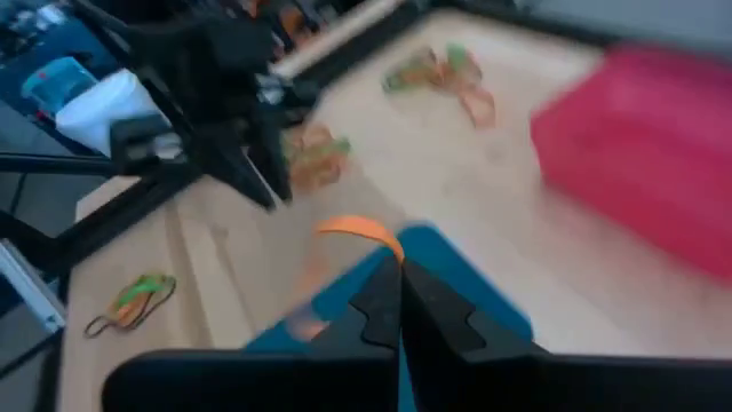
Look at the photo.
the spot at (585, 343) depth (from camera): 10.2 inches
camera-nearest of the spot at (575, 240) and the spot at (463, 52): the spot at (575, 240)
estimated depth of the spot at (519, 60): 19.0 inches
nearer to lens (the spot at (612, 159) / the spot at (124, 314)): the spot at (612, 159)
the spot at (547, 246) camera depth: 12.4 inches
